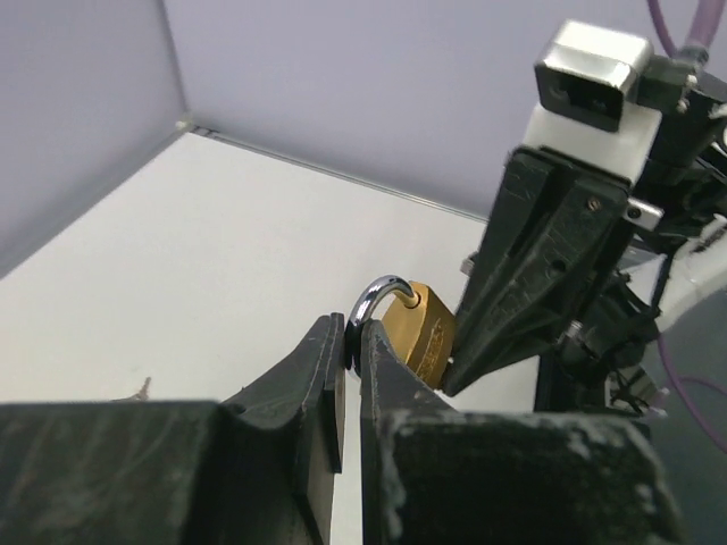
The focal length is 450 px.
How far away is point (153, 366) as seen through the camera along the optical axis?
523 mm

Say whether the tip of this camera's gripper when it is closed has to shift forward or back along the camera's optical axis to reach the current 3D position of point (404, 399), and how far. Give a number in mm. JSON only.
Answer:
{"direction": "back", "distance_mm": 67}

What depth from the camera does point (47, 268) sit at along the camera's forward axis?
59.9cm

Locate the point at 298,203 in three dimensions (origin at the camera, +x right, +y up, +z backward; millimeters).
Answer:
(-117, 122, -741)

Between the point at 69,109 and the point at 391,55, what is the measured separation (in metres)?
0.478

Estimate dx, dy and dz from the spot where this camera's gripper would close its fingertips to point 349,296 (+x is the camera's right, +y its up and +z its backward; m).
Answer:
(-0.022, -0.012, -0.475)

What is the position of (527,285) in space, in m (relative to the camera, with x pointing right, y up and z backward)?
(0.078, -0.004, -0.219)

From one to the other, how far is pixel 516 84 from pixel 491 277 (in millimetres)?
525

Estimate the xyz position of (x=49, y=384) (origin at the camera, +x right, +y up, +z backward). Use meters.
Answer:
(-0.359, -0.121, -0.495)

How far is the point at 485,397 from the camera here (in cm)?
54.4

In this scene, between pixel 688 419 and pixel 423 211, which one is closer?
pixel 688 419

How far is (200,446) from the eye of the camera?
33mm

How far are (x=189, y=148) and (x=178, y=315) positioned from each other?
380 mm

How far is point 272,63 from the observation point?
74.7cm

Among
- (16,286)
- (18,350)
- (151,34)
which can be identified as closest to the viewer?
(18,350)

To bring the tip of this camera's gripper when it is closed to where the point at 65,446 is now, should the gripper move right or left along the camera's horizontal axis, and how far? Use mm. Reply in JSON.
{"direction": "left", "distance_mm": 18}

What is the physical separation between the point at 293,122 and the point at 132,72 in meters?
0.272

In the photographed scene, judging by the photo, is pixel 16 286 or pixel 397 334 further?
pixel 16 286

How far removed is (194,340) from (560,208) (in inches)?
18.56

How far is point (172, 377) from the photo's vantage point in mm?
516

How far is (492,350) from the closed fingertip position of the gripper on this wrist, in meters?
0.101

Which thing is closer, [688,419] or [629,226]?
[629,226]

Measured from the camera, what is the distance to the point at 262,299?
60.5 cm

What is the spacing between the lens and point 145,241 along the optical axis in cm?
65.1

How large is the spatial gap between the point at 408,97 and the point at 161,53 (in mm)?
443

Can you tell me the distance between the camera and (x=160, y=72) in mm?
783

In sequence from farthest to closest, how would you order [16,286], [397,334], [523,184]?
1. [16,286]
2. [523,184]
3. [397,334]
